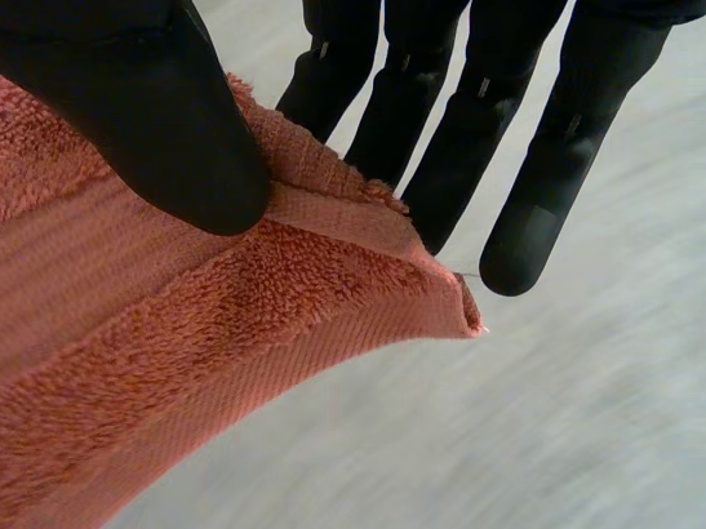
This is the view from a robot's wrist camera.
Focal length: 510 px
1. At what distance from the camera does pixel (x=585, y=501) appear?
Pixel (x=585, y=501) has a depth from the camera of 22.5 in.
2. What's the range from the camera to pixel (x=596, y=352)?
In this image, the depth of pixel (x=596, y=352) is roughly 23.2 in.
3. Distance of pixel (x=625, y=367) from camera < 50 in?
Yes.
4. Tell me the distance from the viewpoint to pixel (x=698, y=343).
Measured from the camera, pixel (x=698, y=343) is 24.0 in away.
